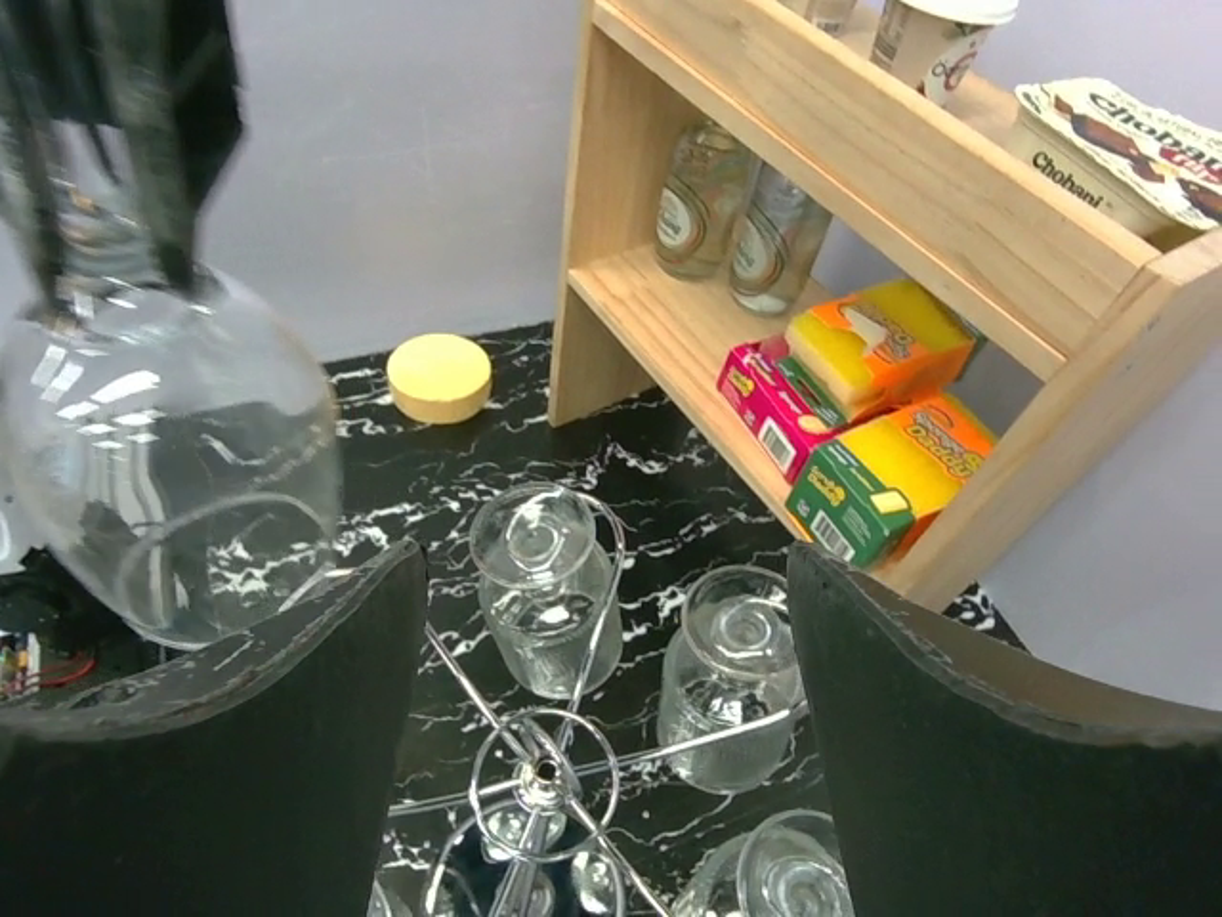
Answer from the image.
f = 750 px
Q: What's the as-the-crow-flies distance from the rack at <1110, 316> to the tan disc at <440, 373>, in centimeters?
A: 63.2 centimeters.
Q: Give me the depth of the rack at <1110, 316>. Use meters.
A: 0.293 meters.
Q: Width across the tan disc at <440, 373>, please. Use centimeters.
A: 10.5 centimeters.
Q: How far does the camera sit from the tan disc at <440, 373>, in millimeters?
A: 794 millimeters.
